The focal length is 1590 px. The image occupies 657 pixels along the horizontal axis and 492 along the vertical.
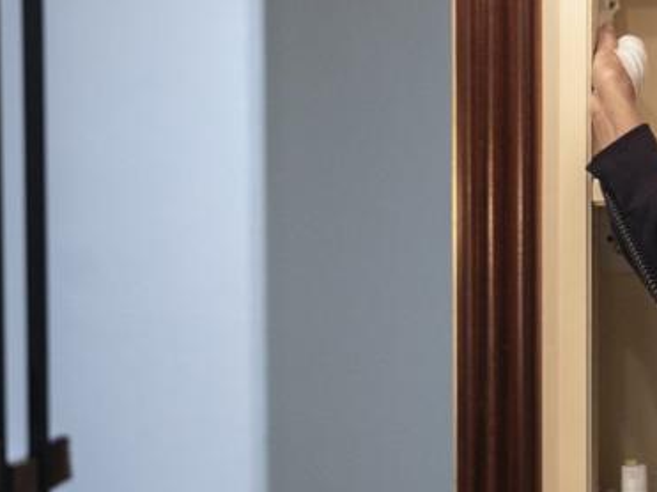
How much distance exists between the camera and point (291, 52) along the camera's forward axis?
5190 millimetres

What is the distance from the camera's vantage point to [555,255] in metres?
1.93

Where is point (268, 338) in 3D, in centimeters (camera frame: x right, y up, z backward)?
(-20, -31, -527)

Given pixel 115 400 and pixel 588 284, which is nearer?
pixel 588 284

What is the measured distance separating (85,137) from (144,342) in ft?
1.85

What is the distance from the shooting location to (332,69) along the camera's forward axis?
5166mm

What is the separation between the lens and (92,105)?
4.18 m

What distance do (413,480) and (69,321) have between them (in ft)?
4.82

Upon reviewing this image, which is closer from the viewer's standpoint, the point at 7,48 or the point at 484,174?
the point at 484,174

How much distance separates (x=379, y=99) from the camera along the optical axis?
5135 mm

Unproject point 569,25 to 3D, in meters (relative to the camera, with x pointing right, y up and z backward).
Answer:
(0.28, 0.26, -1.90)

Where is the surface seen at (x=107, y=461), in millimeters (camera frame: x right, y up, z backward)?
(-596, -579, -4250)

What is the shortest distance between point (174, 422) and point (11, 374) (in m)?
0.68

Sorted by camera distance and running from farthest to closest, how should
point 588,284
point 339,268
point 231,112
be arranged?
point 339,268 > point 231,112 > point 588,284

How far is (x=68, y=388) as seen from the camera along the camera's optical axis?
425cm

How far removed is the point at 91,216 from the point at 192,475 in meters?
0.74

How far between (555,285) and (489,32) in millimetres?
315

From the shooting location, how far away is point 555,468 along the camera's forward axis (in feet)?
6.38

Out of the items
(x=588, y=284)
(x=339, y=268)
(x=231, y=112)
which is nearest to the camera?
(x=588, y=284)

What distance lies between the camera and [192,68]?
414 centimetres

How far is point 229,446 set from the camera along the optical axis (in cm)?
419

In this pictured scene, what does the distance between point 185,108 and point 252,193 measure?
0.93ft

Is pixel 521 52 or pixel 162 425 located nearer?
pixel 521 52
